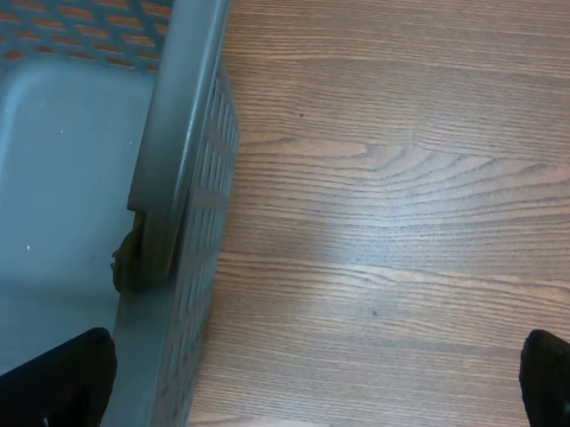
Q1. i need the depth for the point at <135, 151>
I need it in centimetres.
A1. 40.3

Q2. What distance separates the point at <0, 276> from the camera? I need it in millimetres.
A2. 402

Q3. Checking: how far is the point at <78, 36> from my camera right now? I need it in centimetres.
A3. 33.3

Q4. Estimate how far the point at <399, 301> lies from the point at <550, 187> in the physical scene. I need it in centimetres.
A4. 19.8

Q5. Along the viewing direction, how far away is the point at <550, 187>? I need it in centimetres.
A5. 38.0

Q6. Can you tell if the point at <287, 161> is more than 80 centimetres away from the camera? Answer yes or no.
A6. No.

